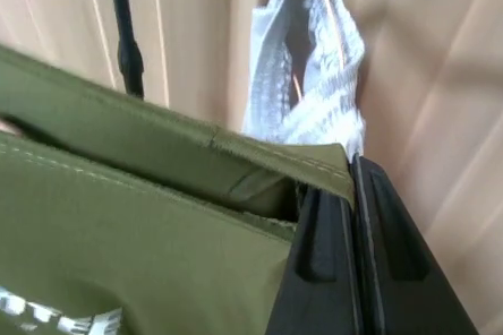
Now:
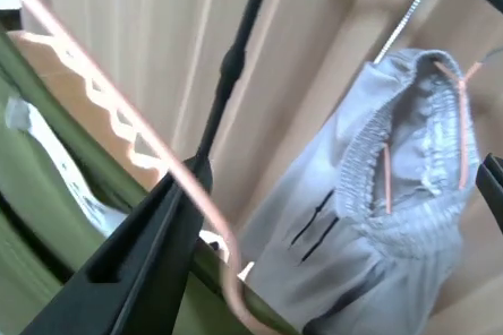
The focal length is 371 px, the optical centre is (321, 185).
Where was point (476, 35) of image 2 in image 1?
out of view
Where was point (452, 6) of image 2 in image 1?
out of view
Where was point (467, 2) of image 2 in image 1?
out of view
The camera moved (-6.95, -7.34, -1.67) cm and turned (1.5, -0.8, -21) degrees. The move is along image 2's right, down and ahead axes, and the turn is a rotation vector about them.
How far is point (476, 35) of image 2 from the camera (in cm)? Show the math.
In image 1: out of view, so can't triangulate
Estimated depth ≈ 45.5 cm
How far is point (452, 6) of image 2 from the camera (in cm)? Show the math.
In image 1: out of view, so can't triangulate
Estimated depth ≈ 45.2 cm
